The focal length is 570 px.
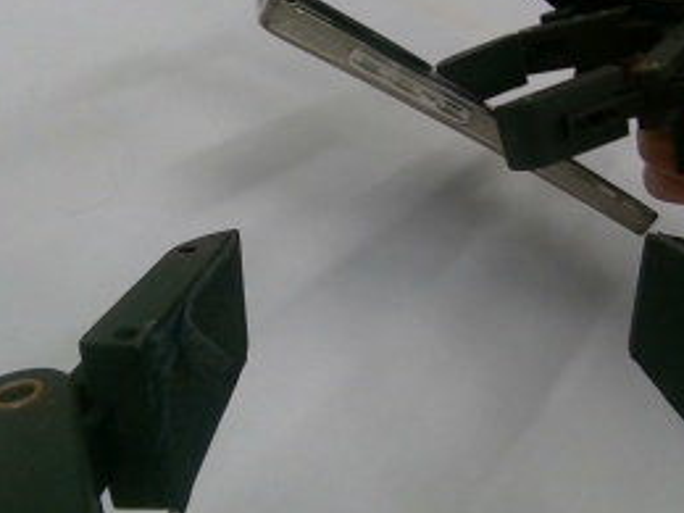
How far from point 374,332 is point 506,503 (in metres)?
0.084

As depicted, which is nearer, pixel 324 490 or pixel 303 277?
pixel 324 490

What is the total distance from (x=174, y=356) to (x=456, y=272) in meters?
0.210

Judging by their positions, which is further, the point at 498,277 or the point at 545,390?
the point at 498,277

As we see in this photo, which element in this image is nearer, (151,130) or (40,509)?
(40,509)

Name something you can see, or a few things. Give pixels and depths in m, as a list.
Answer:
- plate [403, 69]: 0.175 m

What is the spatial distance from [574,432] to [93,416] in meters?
0.227

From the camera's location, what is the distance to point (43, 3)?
270 mm

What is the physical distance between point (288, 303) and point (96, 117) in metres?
0.113

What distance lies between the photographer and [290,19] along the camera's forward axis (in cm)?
16.7

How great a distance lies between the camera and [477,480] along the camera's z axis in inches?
8.55

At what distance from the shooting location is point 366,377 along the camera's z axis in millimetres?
224

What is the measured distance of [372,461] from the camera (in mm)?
207

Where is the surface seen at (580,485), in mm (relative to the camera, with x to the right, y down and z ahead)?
(100, 96, 231)

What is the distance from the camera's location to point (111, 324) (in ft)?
0.236

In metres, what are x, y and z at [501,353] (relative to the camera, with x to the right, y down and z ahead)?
(0.072, 0.044, 0.254)

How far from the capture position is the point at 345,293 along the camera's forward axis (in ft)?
0.794

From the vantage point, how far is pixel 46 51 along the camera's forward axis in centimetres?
25.6
